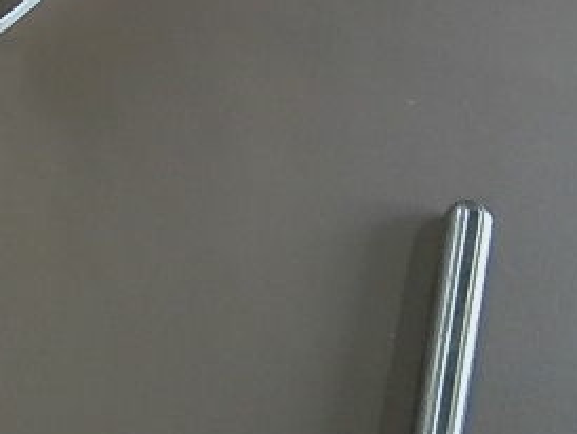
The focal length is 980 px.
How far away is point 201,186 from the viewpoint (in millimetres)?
484

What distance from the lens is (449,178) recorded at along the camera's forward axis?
0.53m

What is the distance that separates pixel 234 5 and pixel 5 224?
0.17 metres

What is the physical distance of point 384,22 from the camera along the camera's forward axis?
53.9 centimetres

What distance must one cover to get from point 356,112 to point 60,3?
6.46 inches

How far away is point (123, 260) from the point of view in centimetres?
46.3

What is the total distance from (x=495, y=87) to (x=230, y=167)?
0.16m

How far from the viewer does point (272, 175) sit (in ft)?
1.63

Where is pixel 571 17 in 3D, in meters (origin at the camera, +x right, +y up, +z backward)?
(0.162, 0.115, -0.581)

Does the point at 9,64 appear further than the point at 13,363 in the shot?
Yes

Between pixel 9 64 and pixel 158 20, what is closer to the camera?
pixel 9 64

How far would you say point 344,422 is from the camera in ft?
1.58

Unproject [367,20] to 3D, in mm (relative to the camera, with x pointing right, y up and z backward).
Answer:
(42, 107, -536)

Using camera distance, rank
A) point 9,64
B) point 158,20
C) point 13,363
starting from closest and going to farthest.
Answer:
point 13,363
point 9,64
point 158,20

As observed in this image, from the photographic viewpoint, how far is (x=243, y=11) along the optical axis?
512 mm

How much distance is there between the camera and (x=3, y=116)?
1.503ft

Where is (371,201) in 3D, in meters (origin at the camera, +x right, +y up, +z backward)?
(0.042, 0.008, -0.513)

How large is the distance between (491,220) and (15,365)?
0.848 feet

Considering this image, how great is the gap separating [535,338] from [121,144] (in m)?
0.24

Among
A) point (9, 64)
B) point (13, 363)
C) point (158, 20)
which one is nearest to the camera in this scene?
point (13, 363)

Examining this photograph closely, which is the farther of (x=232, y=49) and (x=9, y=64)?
(x=232, y=49)

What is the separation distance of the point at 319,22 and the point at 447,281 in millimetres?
152

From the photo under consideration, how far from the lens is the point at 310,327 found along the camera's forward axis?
48.7 cm
